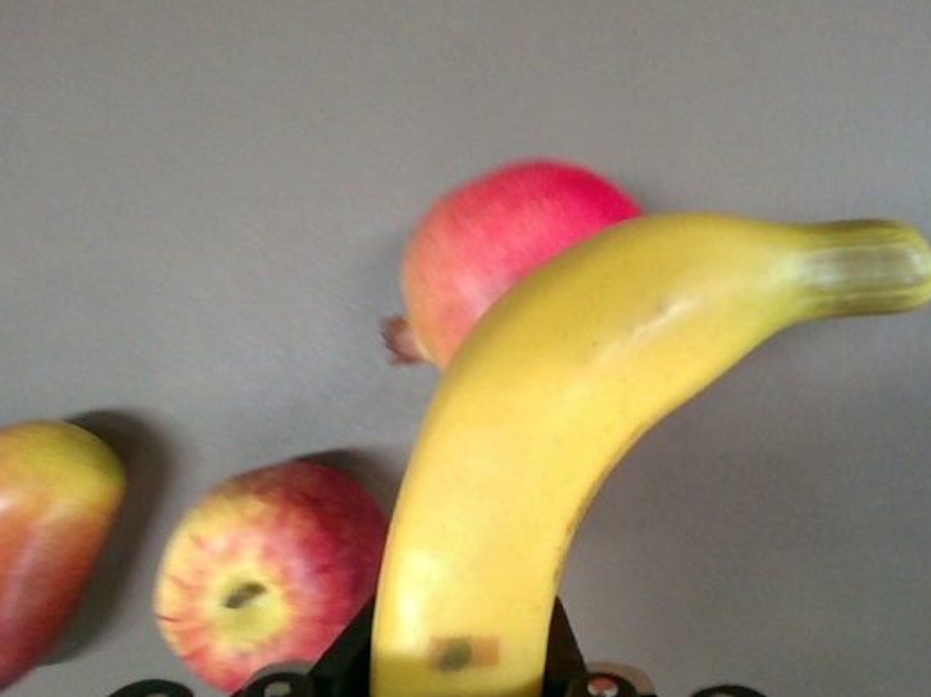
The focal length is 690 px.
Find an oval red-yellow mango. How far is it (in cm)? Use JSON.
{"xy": [13, 547], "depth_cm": 22.3}
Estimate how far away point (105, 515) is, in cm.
24.3
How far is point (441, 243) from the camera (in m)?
0.184
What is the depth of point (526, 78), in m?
0.241
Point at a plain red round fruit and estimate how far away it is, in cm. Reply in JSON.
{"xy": [501, 257], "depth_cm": 17.7}
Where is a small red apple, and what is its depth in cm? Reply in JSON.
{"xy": [269, 577], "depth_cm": 19.9}
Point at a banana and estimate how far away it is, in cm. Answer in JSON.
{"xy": [535, 443], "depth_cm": 11.8}
